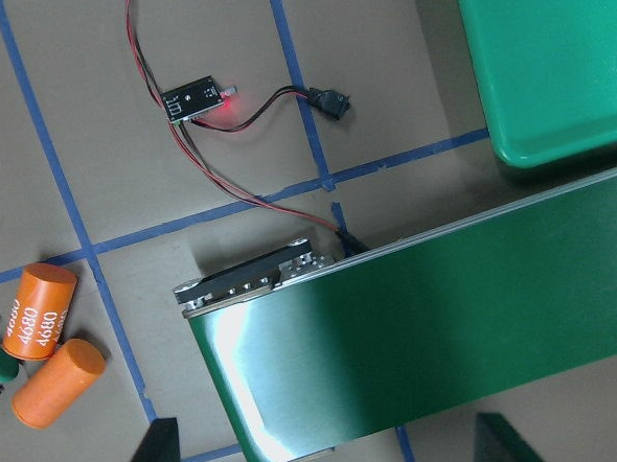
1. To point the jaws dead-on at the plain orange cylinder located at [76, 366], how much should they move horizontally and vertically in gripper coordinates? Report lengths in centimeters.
20.8 centimeters to the left and 8.0 centimeters down
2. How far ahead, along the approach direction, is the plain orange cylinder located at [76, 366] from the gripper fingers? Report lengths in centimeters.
28.7 centimeters
